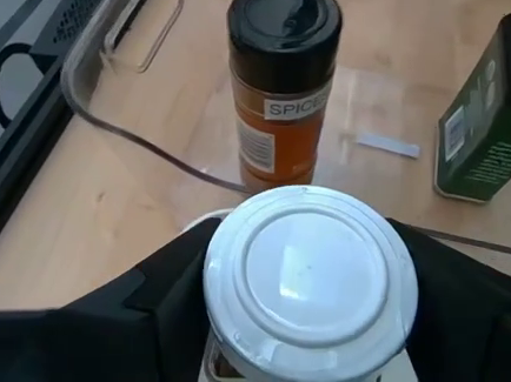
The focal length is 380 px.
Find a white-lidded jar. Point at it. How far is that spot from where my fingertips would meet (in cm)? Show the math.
Where the fingertips would meet: at (298, 240), depth ≈ 11.0 cm
White-lidded jar: at (310, 270), depth ≈ 8.0 cm
Ahead = object depth - fingertip depth = 8.0 - 11.0 = -3.0 cm
Right of the fingertips ≈ 0.0 cm
Down from the fingertips ≈ 0.1 cm
Distance = √(ahead² + right² + down²) = √((-3.0)² + 0.0² + 0.1²) = 3.0 cm
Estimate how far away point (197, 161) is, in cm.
24.0
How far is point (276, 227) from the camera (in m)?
0.09
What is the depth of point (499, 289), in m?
0.06
